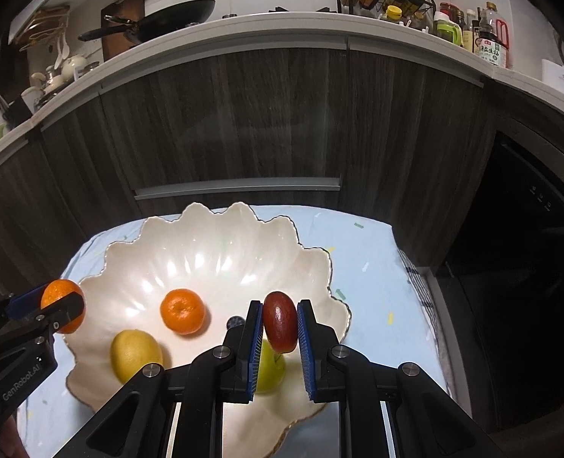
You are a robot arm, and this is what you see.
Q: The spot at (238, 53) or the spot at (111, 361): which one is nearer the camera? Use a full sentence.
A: Between the spot at (238, 53) and the spot at (111, 361), the lens is nearest to the spot at (111, 361).
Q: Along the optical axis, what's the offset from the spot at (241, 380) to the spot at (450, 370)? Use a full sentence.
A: Relative to the camera, the spot at (450, 370) is deeper than the spot at (241, 380) by 44 cm.
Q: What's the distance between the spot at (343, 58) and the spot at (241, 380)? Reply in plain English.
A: Straight-line distance, the spot at (343, 58) to the spot at (241, 380): 50 cm.
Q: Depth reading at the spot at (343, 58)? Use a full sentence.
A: Looking through the camera, the spot at (343, 58) is about 36 cm away.
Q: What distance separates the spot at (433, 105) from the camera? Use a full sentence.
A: Judging by eye, the spot at (433, 105) is 39 cm from the camera.
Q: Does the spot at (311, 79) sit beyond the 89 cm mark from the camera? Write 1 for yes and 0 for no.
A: 0
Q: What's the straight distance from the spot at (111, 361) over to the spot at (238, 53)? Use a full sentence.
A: A string stretched from the spot at (111, 361) to the spot at (238, 53) would measure 52 cm.
